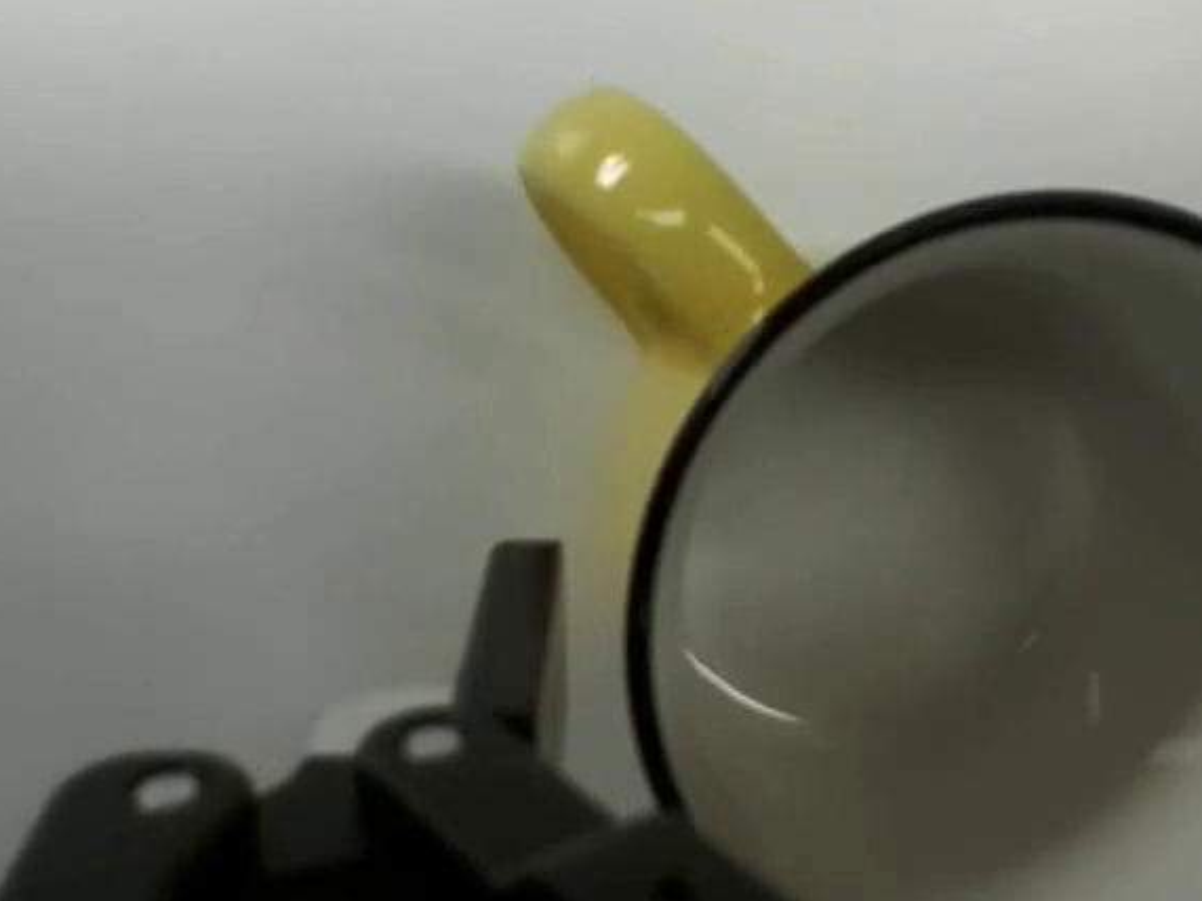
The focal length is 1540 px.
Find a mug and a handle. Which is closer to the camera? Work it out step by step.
Mug: at (1011, 472), depth ≈ 25.5 cm
Handle: at (666, 234), depth ≈ 22.6 cm
Comparison: 22.6 < 25.5
Closer: handle
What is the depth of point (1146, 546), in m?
0.24
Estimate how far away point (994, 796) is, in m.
0.24
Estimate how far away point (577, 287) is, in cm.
24.8
